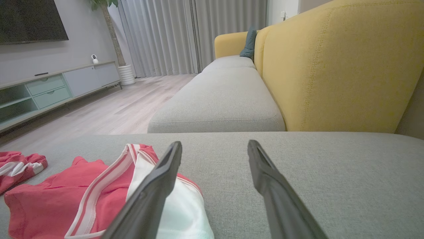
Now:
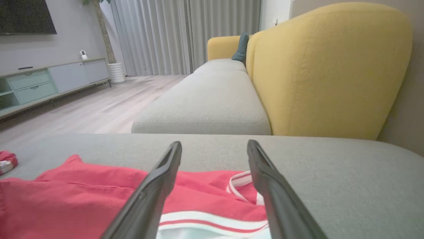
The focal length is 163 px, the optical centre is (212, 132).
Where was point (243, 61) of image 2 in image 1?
[252, 58]
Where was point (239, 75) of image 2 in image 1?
[249, 72]
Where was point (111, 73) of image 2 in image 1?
[121, 76]
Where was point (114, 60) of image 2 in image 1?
[124, 63]
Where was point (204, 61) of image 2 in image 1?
[212, 59]
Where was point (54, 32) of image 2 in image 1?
[66, 38]
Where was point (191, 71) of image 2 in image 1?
[199, 70]
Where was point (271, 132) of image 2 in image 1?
[286, 128]
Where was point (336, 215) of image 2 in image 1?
[359, 207]
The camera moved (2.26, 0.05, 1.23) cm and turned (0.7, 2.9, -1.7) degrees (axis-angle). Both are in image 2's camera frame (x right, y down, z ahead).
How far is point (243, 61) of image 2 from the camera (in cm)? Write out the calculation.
Match in image 1: (252, 58)
Lens distortion: small
With the camera's turn undone = (252, 58) rotated by (-0.7, -2.9, 1.7) degrees = (245, 62)
Shift in x = 245 - 243 = 2 px, too small to triangulate
Estimated depth ≈ 221.6 cm
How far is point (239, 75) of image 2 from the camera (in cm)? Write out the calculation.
Match in image 1: (249, 72)
Lens distortion: small
With the camera's turn undone = (249, 72) rotated by (-0.7, -2.9, 1.7) degrees = (242, 76)
Shift in x = 242 - 239 = 3 px, too small to triangulate
Estimated depth ≈ 126.9 cm
